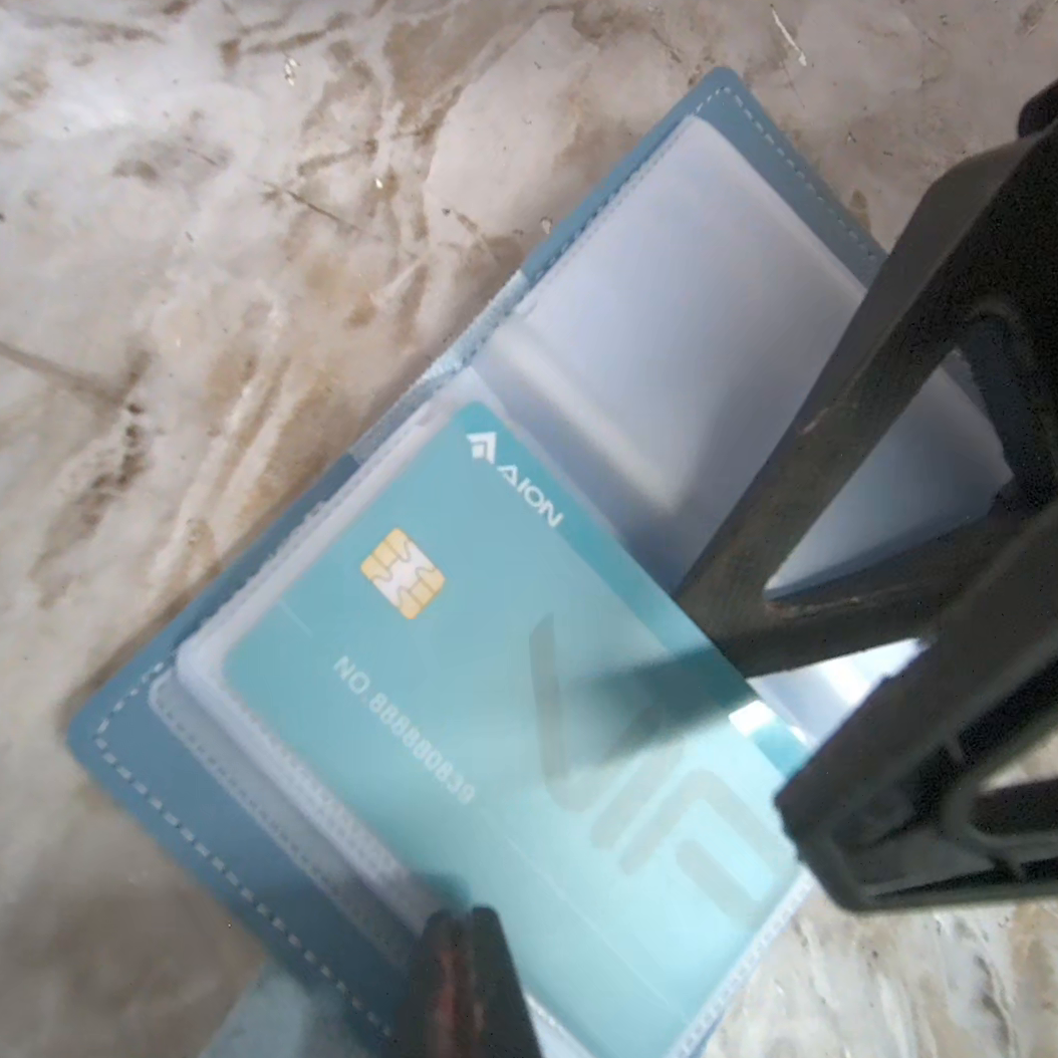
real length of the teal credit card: 3.4in
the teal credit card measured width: 2.1in
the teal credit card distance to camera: 4.0in
